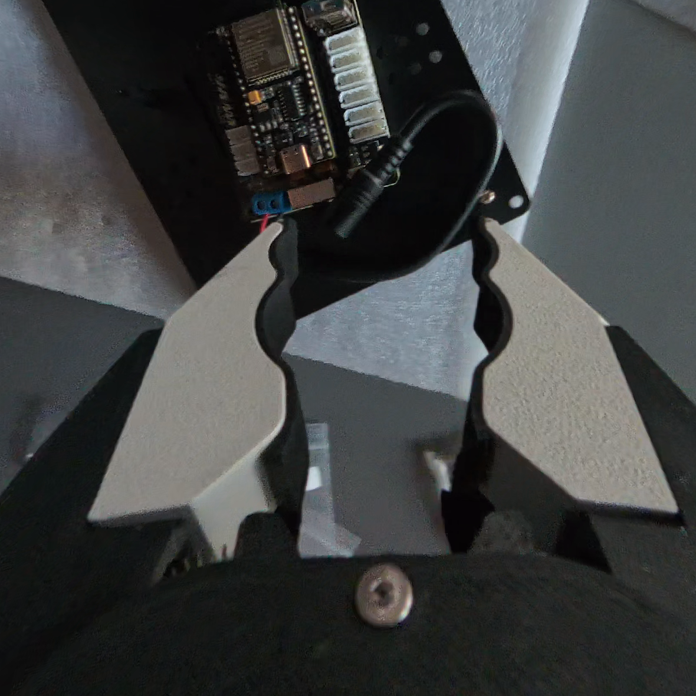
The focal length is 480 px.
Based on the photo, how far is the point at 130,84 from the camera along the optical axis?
17.3cm

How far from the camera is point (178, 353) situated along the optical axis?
0.300ft

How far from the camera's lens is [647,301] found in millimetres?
165

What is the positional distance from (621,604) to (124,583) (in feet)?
0.180

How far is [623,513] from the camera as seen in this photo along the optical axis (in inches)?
2.51

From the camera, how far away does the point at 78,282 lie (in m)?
0.216

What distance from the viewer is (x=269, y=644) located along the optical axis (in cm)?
5.4

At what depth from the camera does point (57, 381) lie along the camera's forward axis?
23.9 cm

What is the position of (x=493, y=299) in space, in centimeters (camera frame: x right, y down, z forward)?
(3.1, -1.1, 9.8)

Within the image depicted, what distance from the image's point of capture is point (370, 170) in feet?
0.483

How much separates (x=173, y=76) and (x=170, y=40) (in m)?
0.013

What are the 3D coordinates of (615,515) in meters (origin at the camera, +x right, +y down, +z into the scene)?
(0.035, 0.021, 0.064)

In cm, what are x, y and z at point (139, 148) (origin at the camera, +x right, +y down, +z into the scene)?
(-8.0, -7.9, 18.1)

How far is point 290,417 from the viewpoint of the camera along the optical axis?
0.260ft
